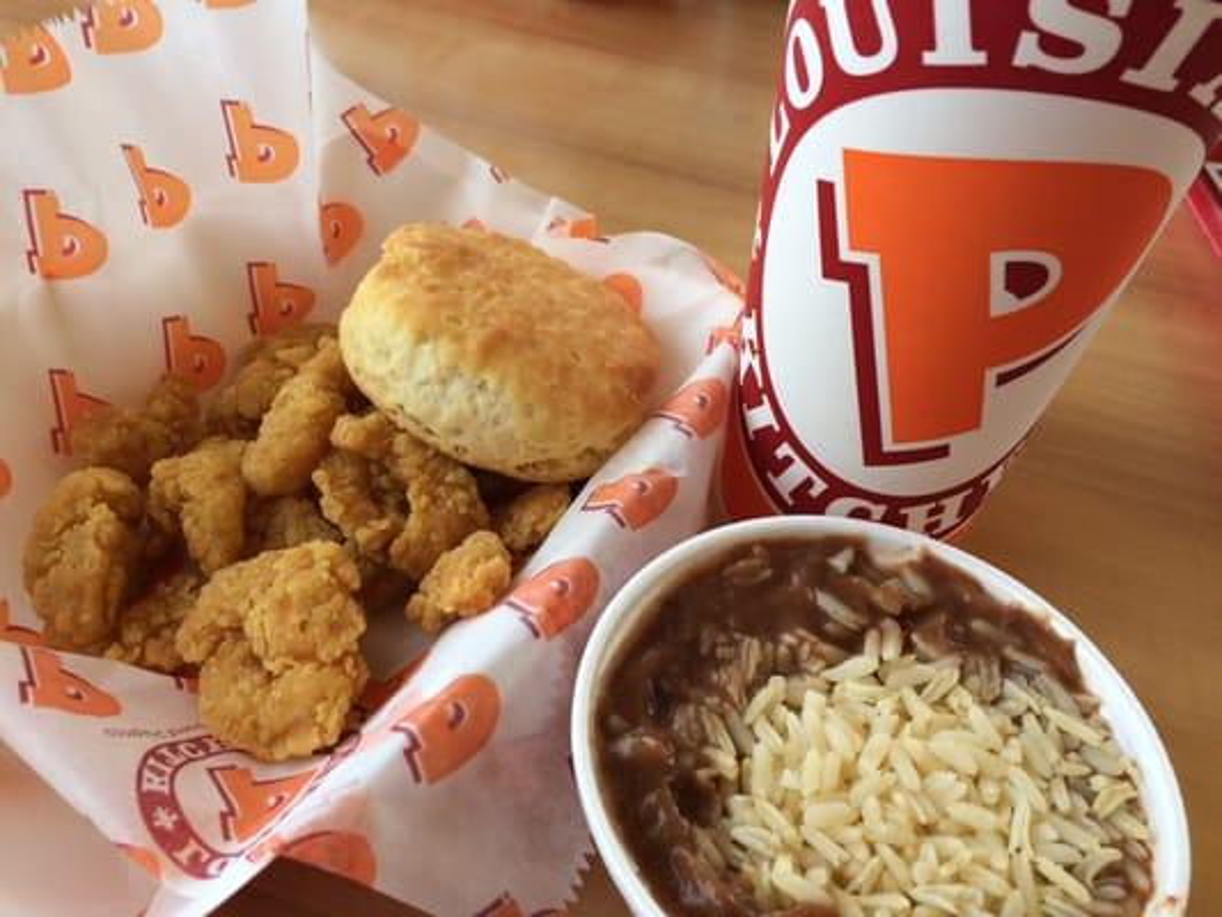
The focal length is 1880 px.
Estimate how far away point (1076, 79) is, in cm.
35.6
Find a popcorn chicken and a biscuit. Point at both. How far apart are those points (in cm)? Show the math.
Popcorn chicken: at (83, 555), depth ≈ 42.4 cm
Biscuit: at (498, 354), depth ≈ 42.4 cm
Difference across the image ≈ 10.4 cm
Depth difference = 42.4 - 42.4 = 0.0 cm
Straight-line distance = √(difference across the image² + depth difference²) = √(10.4² + 0.0²) = 10.4 cm
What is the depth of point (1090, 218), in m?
0.379
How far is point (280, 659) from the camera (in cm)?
40.9
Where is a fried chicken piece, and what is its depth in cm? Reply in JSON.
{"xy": [278, 649], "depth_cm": 40.9}
